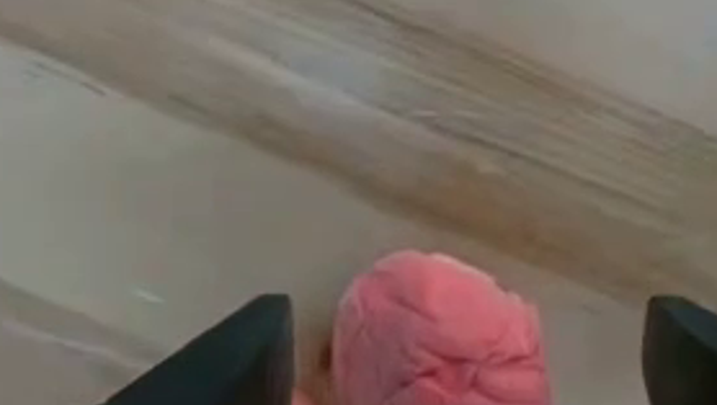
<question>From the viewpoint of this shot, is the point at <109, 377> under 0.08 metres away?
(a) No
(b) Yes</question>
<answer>a</answer>
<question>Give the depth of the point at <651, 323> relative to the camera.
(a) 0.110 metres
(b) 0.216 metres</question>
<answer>a</answer>
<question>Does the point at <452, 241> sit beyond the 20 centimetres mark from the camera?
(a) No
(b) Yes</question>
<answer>a</answer>
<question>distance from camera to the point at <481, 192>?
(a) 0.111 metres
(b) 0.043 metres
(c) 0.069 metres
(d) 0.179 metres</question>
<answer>a</answer>
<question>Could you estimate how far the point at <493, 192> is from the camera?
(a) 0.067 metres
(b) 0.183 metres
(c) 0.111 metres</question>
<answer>c</answer>
